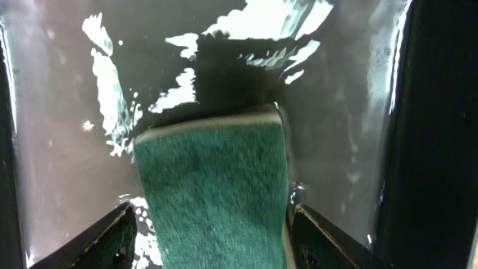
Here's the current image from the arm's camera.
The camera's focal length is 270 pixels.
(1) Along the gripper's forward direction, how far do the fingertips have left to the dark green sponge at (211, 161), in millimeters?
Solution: Roughly 7 millimeters ahead of the tips.
